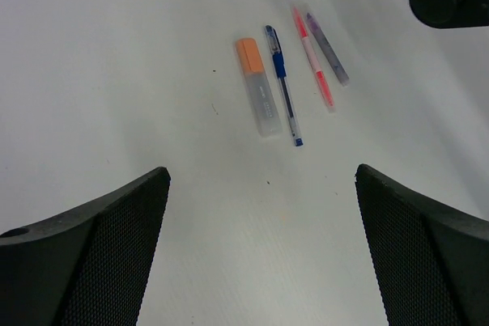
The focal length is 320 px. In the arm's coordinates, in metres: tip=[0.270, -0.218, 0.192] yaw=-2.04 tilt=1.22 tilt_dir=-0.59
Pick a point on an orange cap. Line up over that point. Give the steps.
Orange cap: pixel (247, 48)
Going straight down, the gripper lands at: (205, 207)
Gap right in the image ≈ 0.034 m
Gap up in the image ≈ 0.173 m
Image right, in the arm's axes = (cos(yaw), sin(yaw)) = (cos(-2.04), sin(-2.04)) = (-0.452, -0.892)
Image up, in the arm's axes = (-sin(yaw), cos(yaw)) = (0.892, -0.452)
Move = gap right × image right + gap up × image up = 0.034 × (-0.452, -0.892) + 0.173 × (0.892, -0.452) = (0.139, -0.109) m
Goal = tip + move = (0.270, -0.218) + (0.139, -0.109) = (0.409, -0.327) m
Length of the move = √(0.139² + (-0.109)²) = 0.177 m
Already lined up (within 0.02 m)? 0.177 ≥ 0.02, so no
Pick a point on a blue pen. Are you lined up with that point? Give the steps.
Blue pen: pixel (278, 58)
Going straight down, the gripper lands at: (205, 207)
Gap right in the image ≈ 0.075 m
Gap up in the image ≈ 0.173 m
Image right, in the arm's axes = (cos(yaw), sin(yaw)) = (cos(-2.04), sin(-2.04)) = (-0.452, -0.892)
Image up, in the arm's axes = (-sin(yaw), cos(yaw)) = (0.892, -0.452)
Move = gap right × image right + gap up × image up = 0.075 × (-0.452, -0.892) + 0.173 × (0.892, -0.452) = (0.120, -0.145) m
Goal = tip + move = (0.270, -0.218) + (0.120, -0.145) = (0.390, -0.363) m
Length of the move = √(0.120² + (-0.145)²) = 0.188 m
Lined up (within 0.02 m)? 0.188 ≥ 0.02, so no
